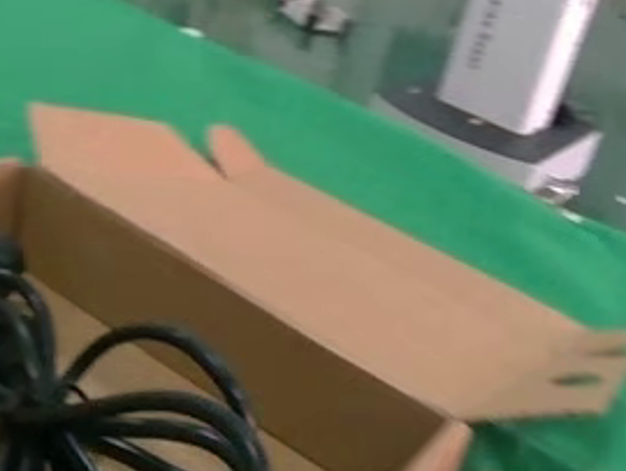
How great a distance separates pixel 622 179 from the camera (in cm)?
321.1

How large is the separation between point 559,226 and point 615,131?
3234 millimetres

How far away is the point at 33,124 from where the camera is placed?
0.460 meters

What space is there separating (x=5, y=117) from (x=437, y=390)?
363 millimetres

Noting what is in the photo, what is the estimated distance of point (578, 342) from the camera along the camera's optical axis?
1.674 feet

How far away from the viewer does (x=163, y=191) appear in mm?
488

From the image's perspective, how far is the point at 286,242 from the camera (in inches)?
19.52

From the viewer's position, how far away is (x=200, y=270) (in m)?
0.393

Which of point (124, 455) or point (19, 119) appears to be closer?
point (124, 455)

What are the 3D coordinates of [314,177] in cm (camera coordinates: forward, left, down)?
(63.5, -0.1, -4.1)

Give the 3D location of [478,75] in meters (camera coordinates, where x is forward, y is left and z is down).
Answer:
(2.481, -0.460, -0.445)

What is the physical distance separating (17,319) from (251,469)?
13.3 cm

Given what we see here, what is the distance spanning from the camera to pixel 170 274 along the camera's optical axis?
402 mm

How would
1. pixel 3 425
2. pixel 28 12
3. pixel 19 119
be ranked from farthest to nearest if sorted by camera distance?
pixel 28 12, pixel 19 119, pixel 3 425

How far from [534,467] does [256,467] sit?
0.569 ft

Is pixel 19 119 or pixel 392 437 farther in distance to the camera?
pixel 19 119

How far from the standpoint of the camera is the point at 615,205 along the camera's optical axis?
297.3 cm

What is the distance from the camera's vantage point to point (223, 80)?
759 millimetres

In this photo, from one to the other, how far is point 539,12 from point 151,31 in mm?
1744

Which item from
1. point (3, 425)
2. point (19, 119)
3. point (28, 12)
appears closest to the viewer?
point (3, 425)

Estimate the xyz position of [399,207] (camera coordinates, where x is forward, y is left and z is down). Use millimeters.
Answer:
(626, -60, -20)

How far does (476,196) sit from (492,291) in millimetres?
139
